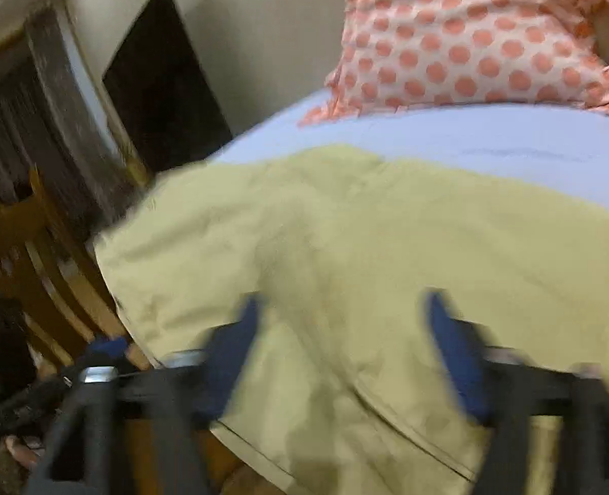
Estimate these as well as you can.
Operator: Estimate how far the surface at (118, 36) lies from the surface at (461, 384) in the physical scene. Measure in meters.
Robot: around 2.108 m
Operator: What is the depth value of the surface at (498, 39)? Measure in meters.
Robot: around 0.269 m
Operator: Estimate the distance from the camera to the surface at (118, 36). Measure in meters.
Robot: around 1.301 m
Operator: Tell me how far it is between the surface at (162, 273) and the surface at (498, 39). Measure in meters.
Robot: around 0.469 m
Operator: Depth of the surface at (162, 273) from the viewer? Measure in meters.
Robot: around 0.284 m
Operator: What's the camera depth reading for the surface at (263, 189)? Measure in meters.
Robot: around 0.325 m
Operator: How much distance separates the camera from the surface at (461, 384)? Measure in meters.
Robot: around 0.074 m
